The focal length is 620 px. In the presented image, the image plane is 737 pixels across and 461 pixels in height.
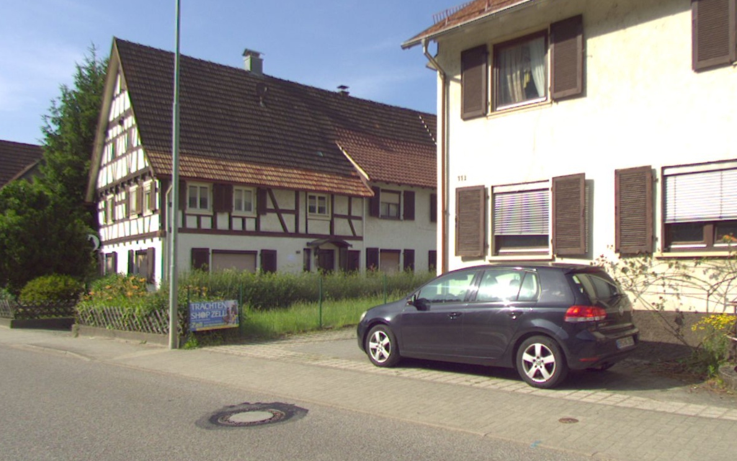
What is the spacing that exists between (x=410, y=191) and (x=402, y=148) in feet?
12.8

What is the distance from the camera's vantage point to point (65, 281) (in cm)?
2062

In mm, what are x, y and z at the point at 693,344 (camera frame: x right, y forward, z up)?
(4483, 8240, -1520)

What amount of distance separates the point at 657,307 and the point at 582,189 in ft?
6.80

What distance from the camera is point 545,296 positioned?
7.12 meters

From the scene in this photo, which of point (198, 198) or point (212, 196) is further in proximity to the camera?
point (198, 198)

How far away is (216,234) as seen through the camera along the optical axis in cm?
2256

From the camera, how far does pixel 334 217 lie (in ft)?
84.2

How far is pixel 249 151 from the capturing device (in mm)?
24846

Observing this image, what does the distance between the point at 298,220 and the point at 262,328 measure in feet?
37.9

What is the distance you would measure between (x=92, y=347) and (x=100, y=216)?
1677 cm

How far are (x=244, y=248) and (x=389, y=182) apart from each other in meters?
7.28

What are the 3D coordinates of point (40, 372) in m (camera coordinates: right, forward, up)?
(-5.23, 10.08, -2.22)

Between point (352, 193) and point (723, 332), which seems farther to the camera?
point (352, 193)

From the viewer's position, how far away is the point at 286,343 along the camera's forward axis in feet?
41.5

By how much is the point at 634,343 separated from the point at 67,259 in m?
19.7

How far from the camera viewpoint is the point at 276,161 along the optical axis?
2513 centimetres

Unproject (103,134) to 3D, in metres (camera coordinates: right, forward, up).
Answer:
(-11.23, 27.21, 3.90)

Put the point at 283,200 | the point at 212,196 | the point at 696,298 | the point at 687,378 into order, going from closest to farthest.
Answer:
the point at 687,378
the point at 696,298
the point at 212,196
the point at 283,200

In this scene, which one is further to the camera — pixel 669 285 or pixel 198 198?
pixel 198 198

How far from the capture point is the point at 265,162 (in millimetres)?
24669

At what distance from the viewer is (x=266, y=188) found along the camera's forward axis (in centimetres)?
2331

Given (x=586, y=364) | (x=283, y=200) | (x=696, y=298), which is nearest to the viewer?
(x=586, y=364)
